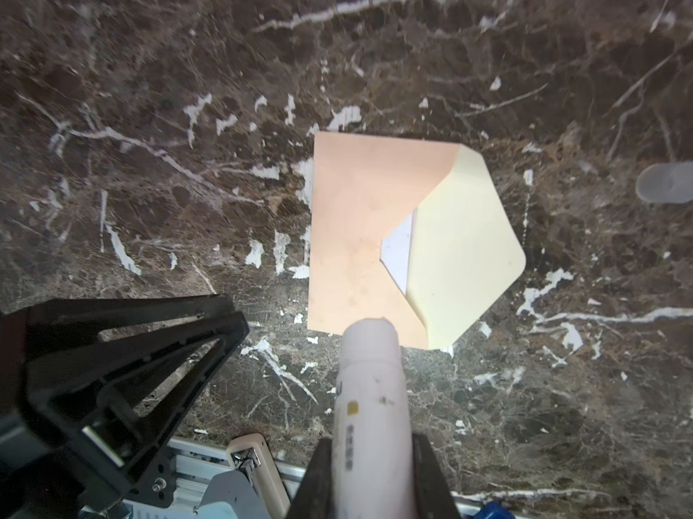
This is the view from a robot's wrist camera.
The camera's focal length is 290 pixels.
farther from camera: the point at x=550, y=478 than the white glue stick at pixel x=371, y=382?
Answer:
yes
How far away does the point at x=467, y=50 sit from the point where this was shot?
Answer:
8.0 in
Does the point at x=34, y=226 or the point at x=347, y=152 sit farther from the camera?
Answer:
the point at x=34, y=226
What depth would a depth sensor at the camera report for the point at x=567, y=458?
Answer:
10.0 in
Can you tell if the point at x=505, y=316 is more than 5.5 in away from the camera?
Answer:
yes
